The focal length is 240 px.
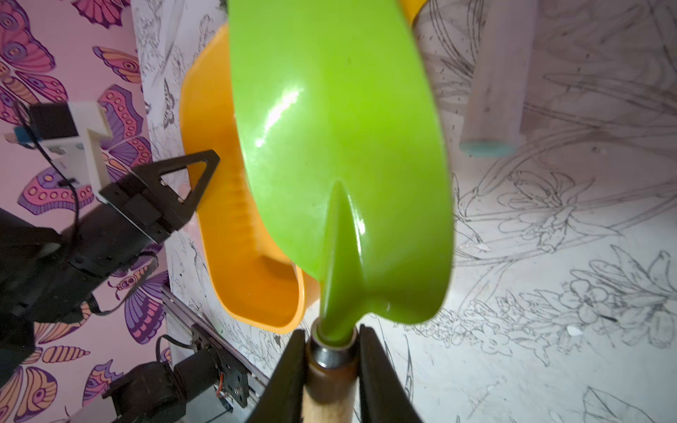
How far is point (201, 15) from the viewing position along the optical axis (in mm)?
337

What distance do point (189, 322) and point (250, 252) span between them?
378 mm

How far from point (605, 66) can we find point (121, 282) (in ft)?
2.758

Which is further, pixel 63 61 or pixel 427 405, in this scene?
pixel 63 61

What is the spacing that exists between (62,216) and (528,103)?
0.793 metres

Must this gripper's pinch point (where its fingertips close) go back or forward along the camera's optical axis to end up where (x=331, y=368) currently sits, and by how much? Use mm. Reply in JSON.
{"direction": "back", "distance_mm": 20}

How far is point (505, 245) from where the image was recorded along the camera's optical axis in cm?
15.0

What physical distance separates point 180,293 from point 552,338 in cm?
66.0

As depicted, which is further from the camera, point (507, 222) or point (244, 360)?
point (244, 360)

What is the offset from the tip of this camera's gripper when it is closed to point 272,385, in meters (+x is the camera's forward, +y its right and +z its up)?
(-0.029, -0.018, 0.004)

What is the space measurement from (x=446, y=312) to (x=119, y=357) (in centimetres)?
80.2

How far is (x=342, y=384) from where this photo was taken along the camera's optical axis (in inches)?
3.03

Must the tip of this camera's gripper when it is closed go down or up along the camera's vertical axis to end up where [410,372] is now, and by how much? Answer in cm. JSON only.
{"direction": "down", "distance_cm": 8.1}

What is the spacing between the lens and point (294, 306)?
22.9cm

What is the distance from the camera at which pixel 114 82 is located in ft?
1.761

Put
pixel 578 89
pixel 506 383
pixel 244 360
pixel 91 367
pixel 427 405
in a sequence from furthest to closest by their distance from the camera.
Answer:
pixel 91 367 → pixel 244 360 → pixel 427 405 → pixel 506 383 → pixel 578 89

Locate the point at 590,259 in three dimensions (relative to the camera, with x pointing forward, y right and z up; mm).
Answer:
(127, 138, -26)

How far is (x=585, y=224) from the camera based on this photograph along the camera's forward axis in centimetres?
12.6

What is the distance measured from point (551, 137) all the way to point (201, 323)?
0.610m

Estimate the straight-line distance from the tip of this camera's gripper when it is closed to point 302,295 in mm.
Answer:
93

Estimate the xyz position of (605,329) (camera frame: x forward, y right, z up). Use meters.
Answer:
(0.127, 0.146, -0.061)

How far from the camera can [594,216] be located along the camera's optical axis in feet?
0.405

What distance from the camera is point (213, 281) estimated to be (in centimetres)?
27.6

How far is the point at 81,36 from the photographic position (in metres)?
0.490

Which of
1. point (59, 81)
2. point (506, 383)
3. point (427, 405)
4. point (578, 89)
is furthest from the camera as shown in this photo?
point (59, 81)

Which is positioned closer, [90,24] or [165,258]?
[90,24]

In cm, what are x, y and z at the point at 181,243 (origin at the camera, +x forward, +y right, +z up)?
(51.4, -32.7, -7.3)
